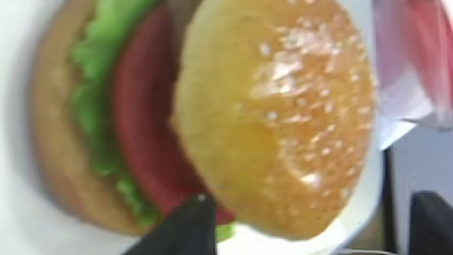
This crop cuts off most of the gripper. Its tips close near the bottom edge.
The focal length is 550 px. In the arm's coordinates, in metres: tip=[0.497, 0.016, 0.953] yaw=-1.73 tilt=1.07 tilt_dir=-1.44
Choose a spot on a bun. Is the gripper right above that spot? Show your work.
Bun: pixel (273, 121)
Spot straight below the gripper: (30, 201)
Gap right in the image ≈ 0.024 m
Gap up in the image ≈ 0.025 m
Image right, in the arm's axes = (cos(yaw), sin(yaw)) = (cos(-1.73), sin(-1.73)) = (-0.159, -0.987)
Image up, in the arm's axes = (-sin(yaw), cos(yaw)) = (0.987, -0.159)
Move = gap right × image right + gap up × image up = 0.024 × (-0.159, -0.987) + 0.025 × (0.987, -0.159) = (0.021, -0.028) m
New position = tip + move = (0.497, 0.016) + (0.021, -0.028) = (0.518, -0.012) m
Length of the move = √(0.021² + (-0.028)²) = 0.035 m
Lined up (within 0.02 m)? 0.035 ≥ 0.02, so no
